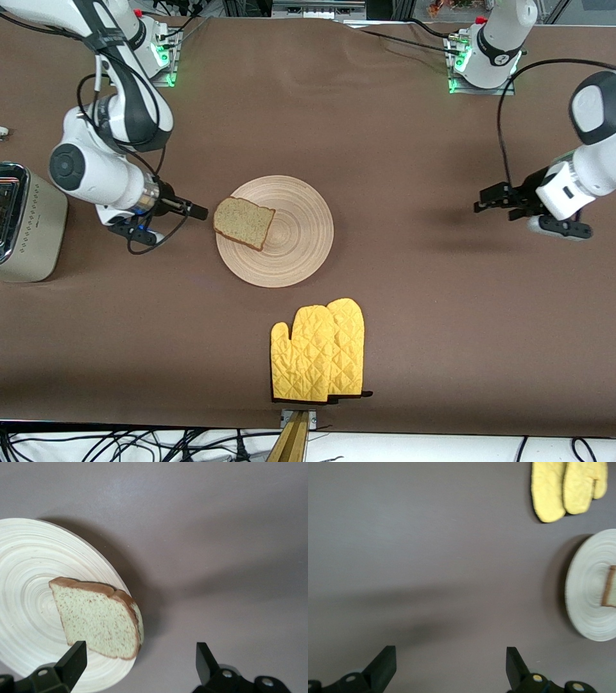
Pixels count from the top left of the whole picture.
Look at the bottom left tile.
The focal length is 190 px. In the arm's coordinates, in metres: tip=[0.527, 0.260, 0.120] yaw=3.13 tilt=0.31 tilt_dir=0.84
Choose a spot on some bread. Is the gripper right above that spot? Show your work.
Bread: at (98, 616)
Where the gripper would land: (162, 592)
Offset right in the picture ≈ -0.082 m
Offset up in the picture ≈ -0.023 m
Picture right, in the arm's axes = (cos(yaw), sin(yaw)) = (cos(3.13), sin(3.13)) = (-1.000, 0.012)
Picture up, in the arm's axes = (-sin(yaw), cos(yaw)) = (-0.012, -1.000)
Move = offset right × picture right + offset up × picture up = -0.082 × (-1.000, 0.012) + (-0.023) × (-0.012, -1.000) = (0.082, 0.022) m
New position = tip + move = (0.527, 0.260) + (0.082, 0.022) = (0.609, 0.282) m
Distance to move = √(0.082² + 0.022²) = 0.085 m
Lined up (within 0.02 m)? 0.085 ≥ 0.02, so no
